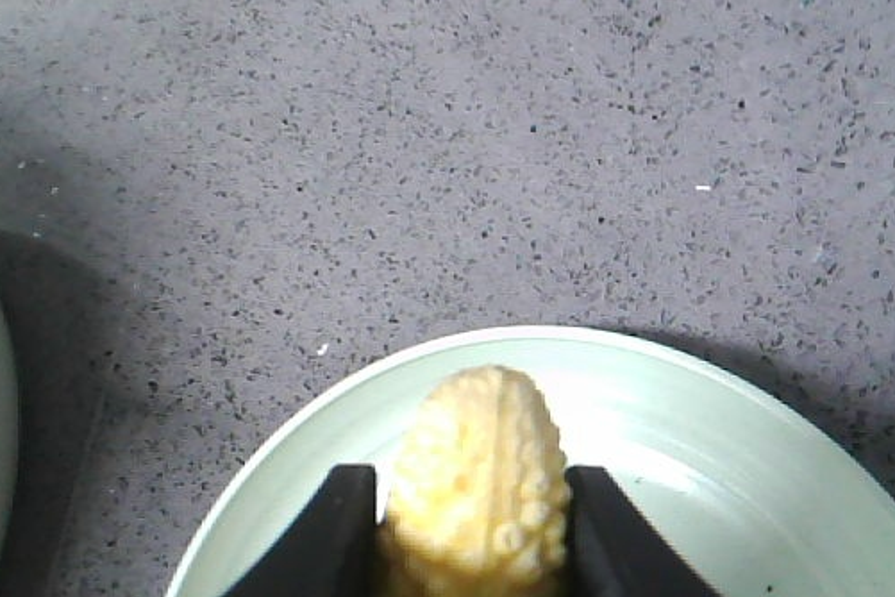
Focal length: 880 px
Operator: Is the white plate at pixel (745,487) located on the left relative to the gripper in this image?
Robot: no
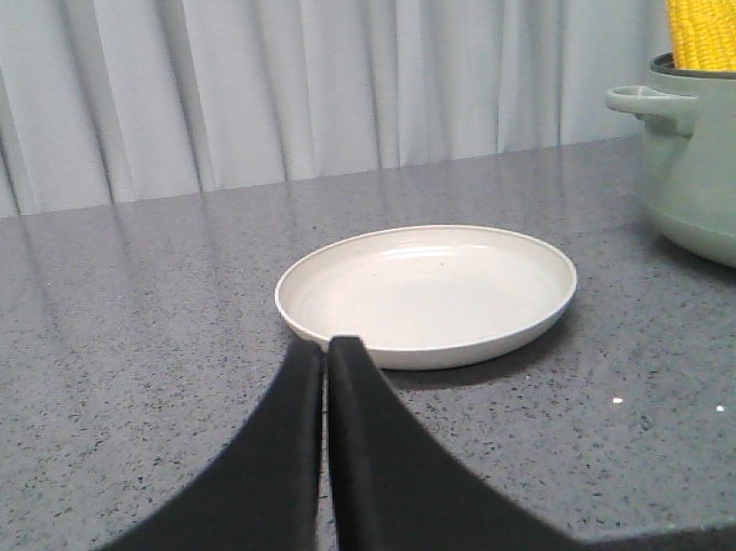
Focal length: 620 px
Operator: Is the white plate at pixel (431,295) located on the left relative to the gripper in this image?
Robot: no
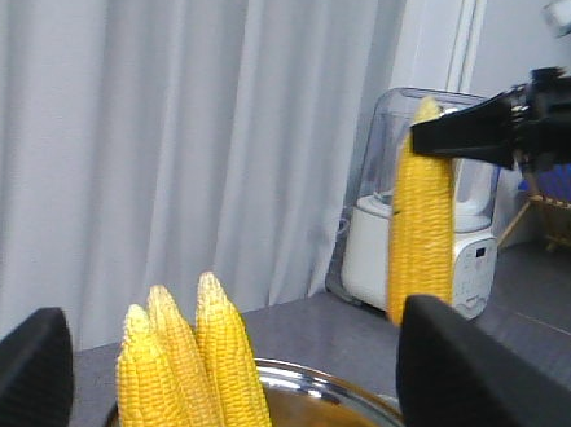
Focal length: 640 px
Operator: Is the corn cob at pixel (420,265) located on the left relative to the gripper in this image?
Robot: no
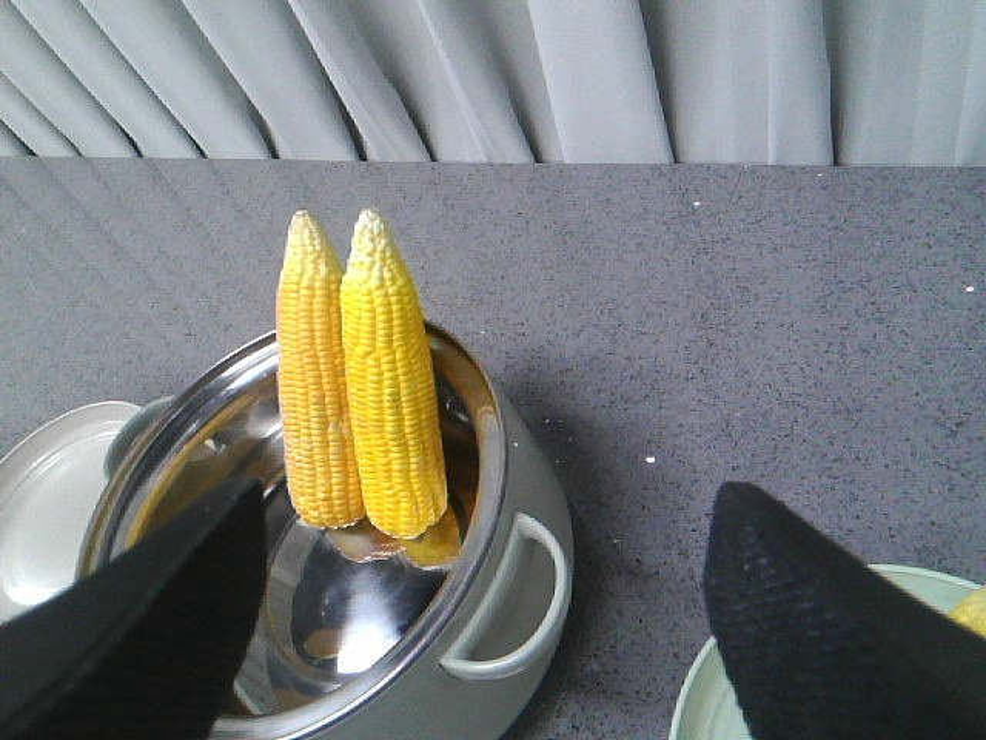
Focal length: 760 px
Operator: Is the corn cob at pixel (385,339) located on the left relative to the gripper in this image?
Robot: yes
